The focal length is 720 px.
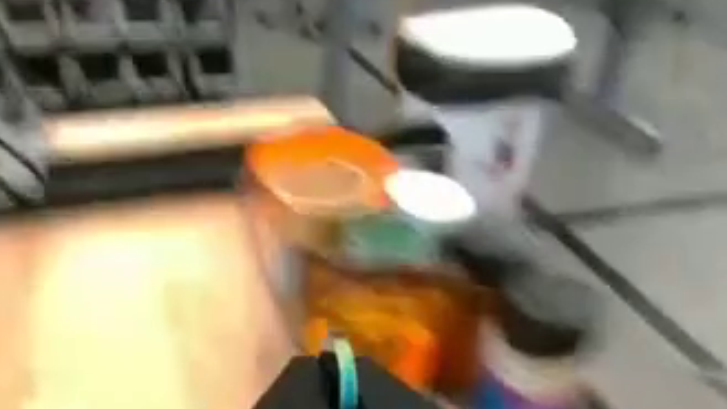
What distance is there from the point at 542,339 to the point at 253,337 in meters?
0.194

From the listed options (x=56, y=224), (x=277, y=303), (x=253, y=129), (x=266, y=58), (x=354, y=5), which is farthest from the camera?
(x=266, y=58)

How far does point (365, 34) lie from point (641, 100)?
126.8cm

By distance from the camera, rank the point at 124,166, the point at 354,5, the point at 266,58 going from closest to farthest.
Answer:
the point at 124,166
the point at 354,5
the point at 266,58

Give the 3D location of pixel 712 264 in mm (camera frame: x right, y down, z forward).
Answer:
(970, 174, 2167)

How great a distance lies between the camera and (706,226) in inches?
92.53

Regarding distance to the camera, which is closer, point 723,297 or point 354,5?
point 723,297

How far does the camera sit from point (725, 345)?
6.058ft

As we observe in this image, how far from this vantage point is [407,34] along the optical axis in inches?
72.85

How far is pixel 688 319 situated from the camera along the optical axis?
192.7 cm

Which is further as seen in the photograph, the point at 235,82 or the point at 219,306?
the point at 235,82

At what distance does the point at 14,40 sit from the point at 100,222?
1.663 meters

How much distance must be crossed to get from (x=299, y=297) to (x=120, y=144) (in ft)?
1.114

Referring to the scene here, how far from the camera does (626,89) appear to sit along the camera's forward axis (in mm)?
3275

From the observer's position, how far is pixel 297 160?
561 mm

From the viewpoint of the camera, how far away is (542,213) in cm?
233.5

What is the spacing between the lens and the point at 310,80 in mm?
3046

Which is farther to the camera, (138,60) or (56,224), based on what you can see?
(138,60)

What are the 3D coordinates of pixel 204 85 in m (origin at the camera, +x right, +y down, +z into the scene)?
(-0.492, -0.365, 2.185)

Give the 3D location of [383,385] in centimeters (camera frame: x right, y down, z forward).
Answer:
(0.2, 2.4, 9.3)

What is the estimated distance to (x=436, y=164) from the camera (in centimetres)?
59.7

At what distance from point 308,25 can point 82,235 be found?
3260 mm

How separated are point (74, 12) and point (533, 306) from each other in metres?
1.950
